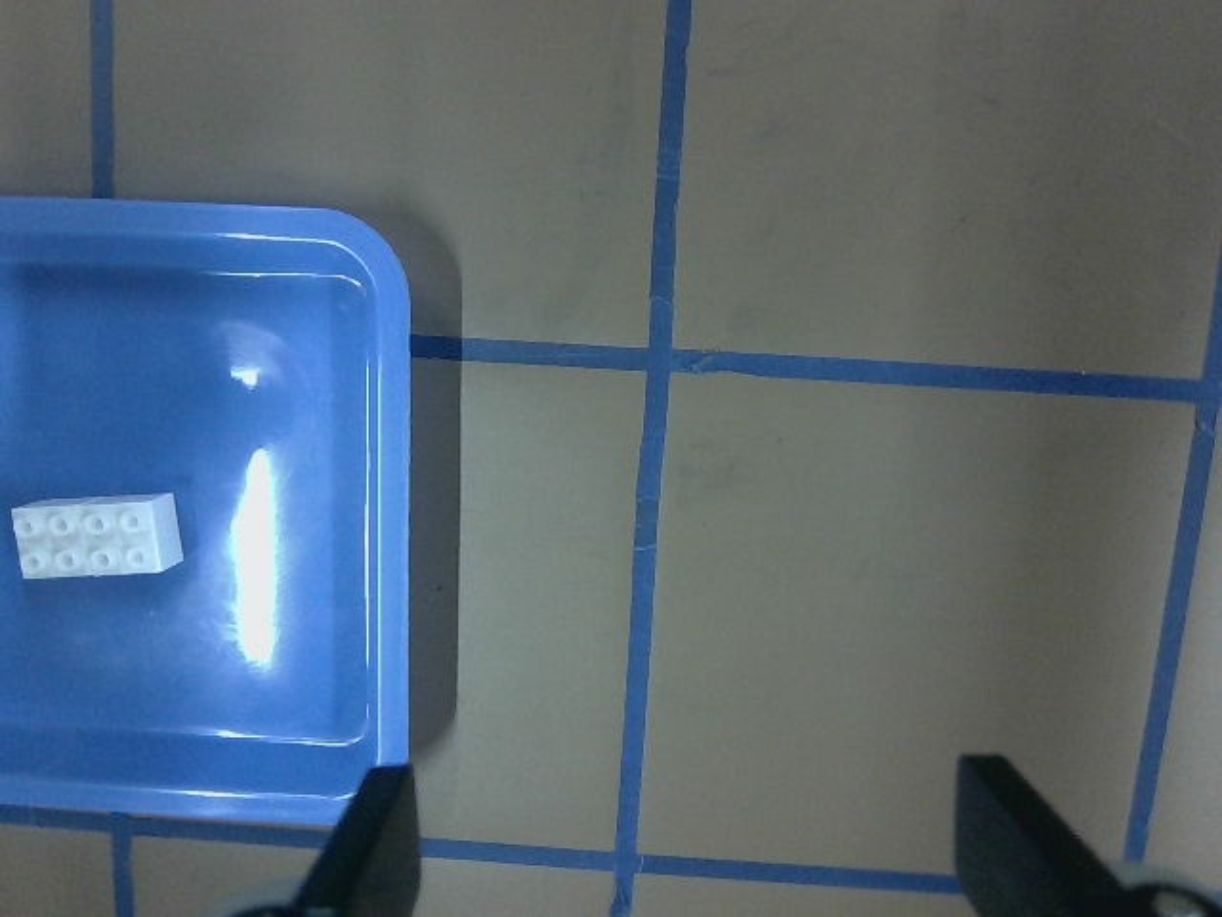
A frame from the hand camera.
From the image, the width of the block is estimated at 34 mm.
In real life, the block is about 68 mm long.
